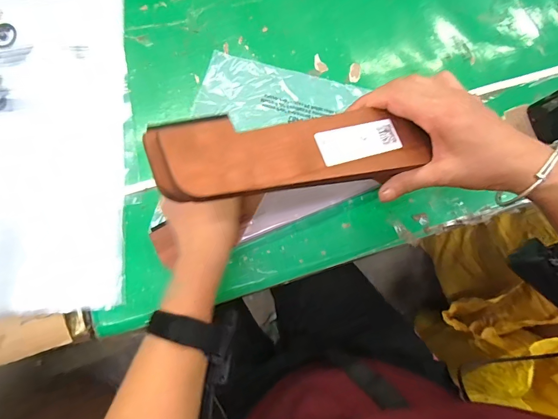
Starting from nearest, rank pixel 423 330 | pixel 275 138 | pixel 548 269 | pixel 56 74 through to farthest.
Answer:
pixel 275 138 → pixel 548 269 → pixel 56 74 → pixel 423 330

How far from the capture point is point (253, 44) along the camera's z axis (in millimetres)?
474

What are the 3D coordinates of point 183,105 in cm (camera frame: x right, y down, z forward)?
(-11.9, -13.1, 45.7)

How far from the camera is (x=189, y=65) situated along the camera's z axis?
0.47 metres

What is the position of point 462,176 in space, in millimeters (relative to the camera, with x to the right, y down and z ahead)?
(153, -28, 298)

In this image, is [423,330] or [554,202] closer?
[554,202]

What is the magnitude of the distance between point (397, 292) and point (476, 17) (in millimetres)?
771

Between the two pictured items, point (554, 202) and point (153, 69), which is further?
point (153, 69)

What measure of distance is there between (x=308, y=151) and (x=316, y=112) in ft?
0.65

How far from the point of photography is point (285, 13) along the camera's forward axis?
0.49 metres

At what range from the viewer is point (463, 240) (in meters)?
0.85

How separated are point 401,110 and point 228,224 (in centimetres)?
18.0

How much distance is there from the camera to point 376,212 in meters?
0.42

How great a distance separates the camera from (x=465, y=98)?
0.30 meters

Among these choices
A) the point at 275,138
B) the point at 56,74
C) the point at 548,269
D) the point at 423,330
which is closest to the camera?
the point at 275,138

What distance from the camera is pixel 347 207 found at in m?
0.43

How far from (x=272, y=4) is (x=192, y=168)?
354 millimetres

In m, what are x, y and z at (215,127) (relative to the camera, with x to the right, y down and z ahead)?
(-0.045, -0.059, 0.259)

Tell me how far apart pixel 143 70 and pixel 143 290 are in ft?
0.90

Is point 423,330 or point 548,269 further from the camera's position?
point 423,330

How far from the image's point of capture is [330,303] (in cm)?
53.9

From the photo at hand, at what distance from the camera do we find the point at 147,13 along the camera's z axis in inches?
19.01

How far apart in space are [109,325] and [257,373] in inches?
8.35
